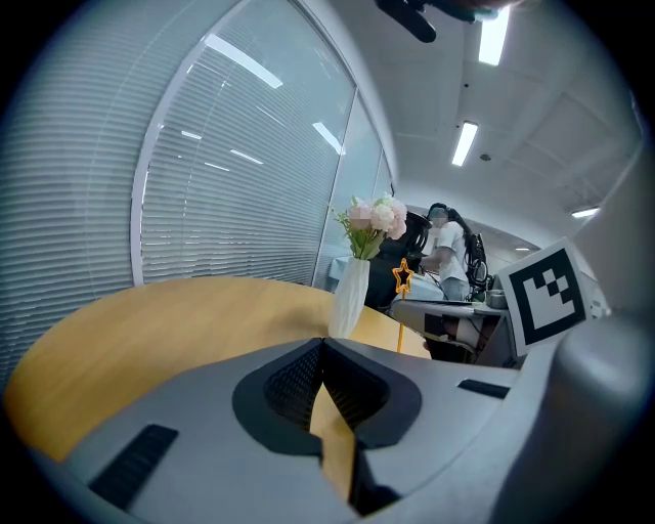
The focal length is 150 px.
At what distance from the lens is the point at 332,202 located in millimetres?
1197

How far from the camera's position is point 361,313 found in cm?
54.8

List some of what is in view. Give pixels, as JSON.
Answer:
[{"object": "star", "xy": [402, 273]}]

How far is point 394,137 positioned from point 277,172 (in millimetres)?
2929

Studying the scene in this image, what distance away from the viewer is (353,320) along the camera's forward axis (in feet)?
1.144

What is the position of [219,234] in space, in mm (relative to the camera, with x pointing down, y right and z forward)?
(-111, -438, 557)

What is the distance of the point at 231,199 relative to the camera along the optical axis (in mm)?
553

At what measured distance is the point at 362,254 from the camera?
0.325 m

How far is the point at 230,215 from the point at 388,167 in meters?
2.848

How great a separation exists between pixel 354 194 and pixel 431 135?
111.32 inches

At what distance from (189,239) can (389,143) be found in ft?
9.862

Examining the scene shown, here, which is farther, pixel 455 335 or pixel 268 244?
pixel 268 244

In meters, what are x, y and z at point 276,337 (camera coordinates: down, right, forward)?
(0.181, -0.118, 0.339)

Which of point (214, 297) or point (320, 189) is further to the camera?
point (320, 189)

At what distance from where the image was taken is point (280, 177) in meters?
0.721

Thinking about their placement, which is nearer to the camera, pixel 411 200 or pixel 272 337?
pixel 272 337

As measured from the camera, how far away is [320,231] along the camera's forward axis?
1.192 metres

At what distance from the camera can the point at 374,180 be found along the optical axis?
1.946 meters
